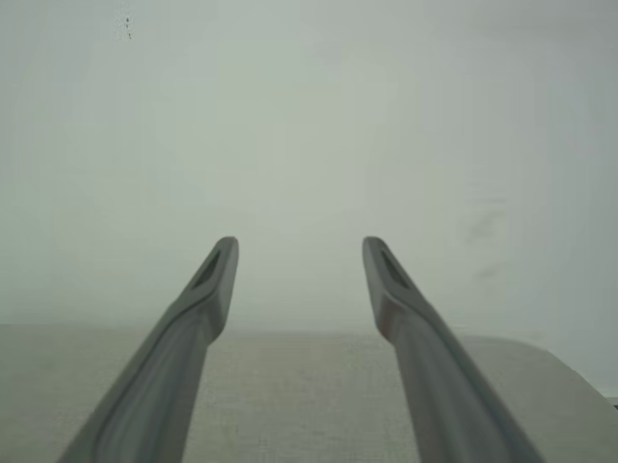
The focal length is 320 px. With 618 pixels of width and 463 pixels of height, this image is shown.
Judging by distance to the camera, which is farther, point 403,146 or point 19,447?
point 403,146

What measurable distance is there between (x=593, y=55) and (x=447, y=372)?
28.07 inches

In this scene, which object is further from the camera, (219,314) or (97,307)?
(97,307)

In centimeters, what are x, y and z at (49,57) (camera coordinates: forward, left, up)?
(59.1, 52.7, 35.4)

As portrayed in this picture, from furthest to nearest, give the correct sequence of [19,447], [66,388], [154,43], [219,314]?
[154,43] → [66,388] → [19,447] → [219,314]

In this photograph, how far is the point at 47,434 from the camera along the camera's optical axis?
0.978 feet

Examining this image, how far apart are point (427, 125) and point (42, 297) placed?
941 mm

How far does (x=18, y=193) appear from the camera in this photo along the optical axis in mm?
662

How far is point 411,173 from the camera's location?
0.588 m

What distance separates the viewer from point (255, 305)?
67.5 centimetres

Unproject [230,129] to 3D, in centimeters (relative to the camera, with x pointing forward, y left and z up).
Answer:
(59.6, 15.2, 19.8)

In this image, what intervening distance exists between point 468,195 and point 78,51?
808 millimetres

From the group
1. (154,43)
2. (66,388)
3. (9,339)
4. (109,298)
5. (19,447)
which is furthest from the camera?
(109,298)

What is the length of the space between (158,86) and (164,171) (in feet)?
0.535

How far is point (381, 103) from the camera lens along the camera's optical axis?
1.853ft

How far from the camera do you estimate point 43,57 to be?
1.942 ft

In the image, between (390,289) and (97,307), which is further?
(97,307)

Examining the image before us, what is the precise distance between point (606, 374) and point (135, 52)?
115.2 cm

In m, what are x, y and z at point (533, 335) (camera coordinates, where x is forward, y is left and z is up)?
(0.637, -0.454, -0.211)

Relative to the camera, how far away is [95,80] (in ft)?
1.950

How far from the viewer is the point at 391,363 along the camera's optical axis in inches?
16.32

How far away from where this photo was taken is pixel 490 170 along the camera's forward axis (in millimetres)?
574

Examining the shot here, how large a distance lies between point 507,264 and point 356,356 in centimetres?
38.1
